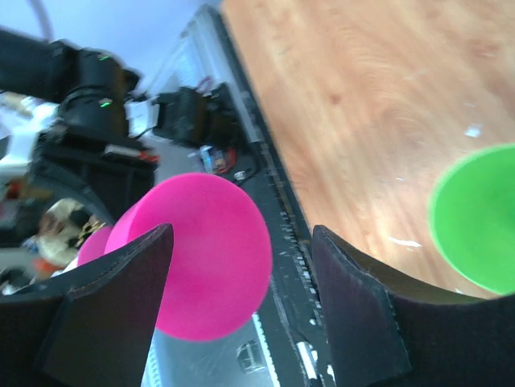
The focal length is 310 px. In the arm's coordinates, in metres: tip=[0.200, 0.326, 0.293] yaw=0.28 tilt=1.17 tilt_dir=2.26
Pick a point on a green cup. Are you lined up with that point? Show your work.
Green cup: pixel (472, 199)
Where the gripper would land, going straight down: (419, 235)
Gap right in the picture ≈ 0.071 m
Gap up in the picture ≈ 0.024 m
Picture right, in the arm's axes = (cos(yaw), sin(yaw)) = (cos(0.28), sin(0.28)) = (0.961, 0.276)
Picture up, in the arm's axes = (-sin(yaw), cos(yaw)) = (-0.276, 0.961)
Move = gap right * picture right + gap up * picture up = 0.071 * (0.961, 0.276) + 0.024 * (-0.276, 0.961) = (0.062, 0.043) m
Goal = tip + move = (0.200, 0.326) + (0.062, 0.043) = (0.262, 0.369) m
Length of the move = sqrt(0.062^2 + 0.043^2) = 0.075 m
Lined up (within 0.02 m)? 0.075 >= 0.02, so no
